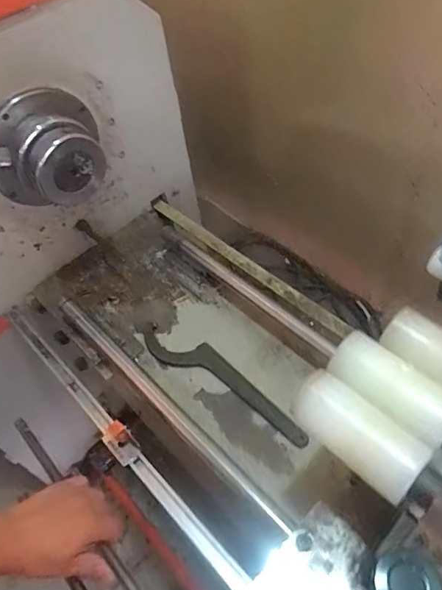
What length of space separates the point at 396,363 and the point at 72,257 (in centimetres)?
68.8

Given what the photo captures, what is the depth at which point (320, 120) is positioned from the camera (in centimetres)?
133.5

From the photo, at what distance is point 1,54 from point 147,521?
114.8 cm

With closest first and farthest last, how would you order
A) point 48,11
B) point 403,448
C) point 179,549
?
point 403,448 → point 48,11 → point 179,549

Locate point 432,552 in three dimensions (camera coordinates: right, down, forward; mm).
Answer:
(171, 208, 394)

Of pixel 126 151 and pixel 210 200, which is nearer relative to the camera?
pixel 126 151

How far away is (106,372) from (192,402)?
157mm

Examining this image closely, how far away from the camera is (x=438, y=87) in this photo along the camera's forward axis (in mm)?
1087

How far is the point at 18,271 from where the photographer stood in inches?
34.53

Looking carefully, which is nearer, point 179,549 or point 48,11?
point 48,11

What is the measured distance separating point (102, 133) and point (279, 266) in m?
0.980

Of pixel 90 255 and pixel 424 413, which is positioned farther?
pixel 90 255

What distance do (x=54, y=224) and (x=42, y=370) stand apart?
1.091 feet

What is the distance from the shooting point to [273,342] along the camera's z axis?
0.792m

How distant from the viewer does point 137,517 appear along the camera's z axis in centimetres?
129.7

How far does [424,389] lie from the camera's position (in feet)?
1.480

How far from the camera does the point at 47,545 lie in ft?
1.571

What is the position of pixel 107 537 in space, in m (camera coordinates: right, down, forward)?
(-0.123, 0.260, 0.522)

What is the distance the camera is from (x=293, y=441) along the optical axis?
69.2 centimetres

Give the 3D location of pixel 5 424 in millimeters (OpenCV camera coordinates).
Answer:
(-471, 281, 1049)

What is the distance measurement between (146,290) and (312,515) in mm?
497

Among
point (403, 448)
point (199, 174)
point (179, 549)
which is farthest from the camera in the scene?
point (199, 174)

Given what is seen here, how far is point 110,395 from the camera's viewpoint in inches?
48.42
